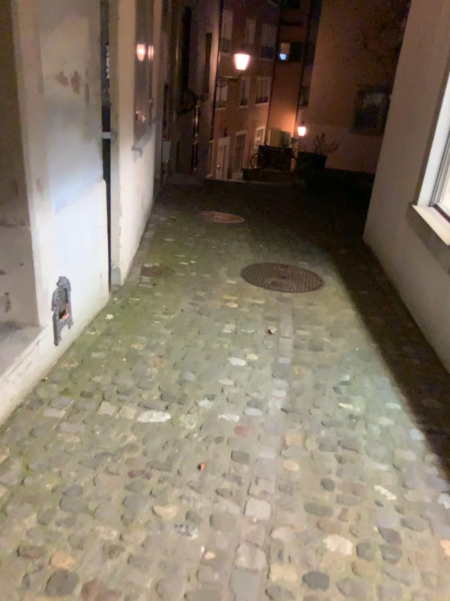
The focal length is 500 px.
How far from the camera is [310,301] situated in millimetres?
3742

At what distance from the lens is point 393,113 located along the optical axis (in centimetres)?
435

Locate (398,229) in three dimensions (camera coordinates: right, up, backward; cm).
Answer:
(140, 57, -405)

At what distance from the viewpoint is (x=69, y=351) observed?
2.62 metres

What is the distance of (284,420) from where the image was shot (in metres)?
2.25

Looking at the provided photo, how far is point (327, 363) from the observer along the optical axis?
111 inches

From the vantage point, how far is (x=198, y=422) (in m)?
2.17

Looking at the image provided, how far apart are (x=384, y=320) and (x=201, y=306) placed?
4.21 ft

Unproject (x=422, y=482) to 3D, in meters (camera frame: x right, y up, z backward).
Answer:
(0.76, -0.70, -1.93)

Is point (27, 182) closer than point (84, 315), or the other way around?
point (27, 182)

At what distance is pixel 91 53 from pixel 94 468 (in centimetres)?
201

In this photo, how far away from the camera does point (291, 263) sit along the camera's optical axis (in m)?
4.58

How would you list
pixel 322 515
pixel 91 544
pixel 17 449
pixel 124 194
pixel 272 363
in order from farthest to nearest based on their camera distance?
1. pixel 124 194
2. pixel 272 363
3. pixel 17 449
4. pixel 322 515
5. pixel 91 544

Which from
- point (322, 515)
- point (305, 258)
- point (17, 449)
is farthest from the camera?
point (305, 258)

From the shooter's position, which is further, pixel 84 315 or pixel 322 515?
pixel 84 315

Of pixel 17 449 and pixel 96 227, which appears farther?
pixel 96 227

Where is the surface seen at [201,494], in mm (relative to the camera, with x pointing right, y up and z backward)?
(-84, -682, -1773)

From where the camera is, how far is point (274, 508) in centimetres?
174

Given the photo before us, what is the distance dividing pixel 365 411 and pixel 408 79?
3020 millimetres

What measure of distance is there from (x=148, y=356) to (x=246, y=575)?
4.54 feet

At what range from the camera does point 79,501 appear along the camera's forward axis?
1676 mm

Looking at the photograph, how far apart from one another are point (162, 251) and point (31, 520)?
10.2 feet

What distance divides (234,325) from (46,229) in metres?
1.38
